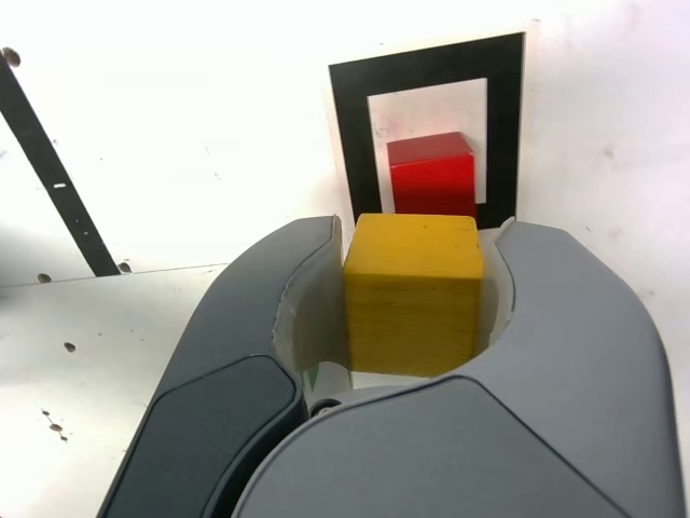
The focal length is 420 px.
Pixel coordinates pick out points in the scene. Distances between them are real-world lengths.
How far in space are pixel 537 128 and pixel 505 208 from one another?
48 millimetres

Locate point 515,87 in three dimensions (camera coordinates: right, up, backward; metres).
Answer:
(0.090, 0.089, -0.216)

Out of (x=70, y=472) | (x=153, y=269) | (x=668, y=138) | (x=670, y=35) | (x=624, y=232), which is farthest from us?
(x=70, y=472)

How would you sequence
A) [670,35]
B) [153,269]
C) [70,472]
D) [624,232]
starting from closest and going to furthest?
[670,35]
[624,232]
[153,269]
[70,472]

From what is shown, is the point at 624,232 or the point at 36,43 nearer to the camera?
the point at 36,43

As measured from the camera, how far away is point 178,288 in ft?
0.981

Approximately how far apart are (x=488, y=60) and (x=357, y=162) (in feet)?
0.278

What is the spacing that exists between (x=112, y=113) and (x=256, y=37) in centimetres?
9.5

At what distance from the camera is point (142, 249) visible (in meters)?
0.284

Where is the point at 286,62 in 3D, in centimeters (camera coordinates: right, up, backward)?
(-2.9, 10.2, -21.7)

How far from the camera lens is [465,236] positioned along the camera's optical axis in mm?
132

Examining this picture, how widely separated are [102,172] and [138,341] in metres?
0.139

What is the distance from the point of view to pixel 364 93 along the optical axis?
22.3 cm

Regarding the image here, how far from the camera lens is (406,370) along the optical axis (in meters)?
0.129

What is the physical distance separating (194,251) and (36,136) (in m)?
0.112

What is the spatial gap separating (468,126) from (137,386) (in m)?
0.330

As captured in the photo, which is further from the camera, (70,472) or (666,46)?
(70,472)

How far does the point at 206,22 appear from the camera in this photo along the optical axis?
0.209 m

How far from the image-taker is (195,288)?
0.978ft

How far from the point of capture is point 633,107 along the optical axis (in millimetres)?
217

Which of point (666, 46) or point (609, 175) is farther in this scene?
point (609, 175)

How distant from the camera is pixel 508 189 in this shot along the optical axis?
0.803 feet

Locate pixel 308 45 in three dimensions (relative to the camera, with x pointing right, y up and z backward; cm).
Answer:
(-1.7, 10.8, -21.2)
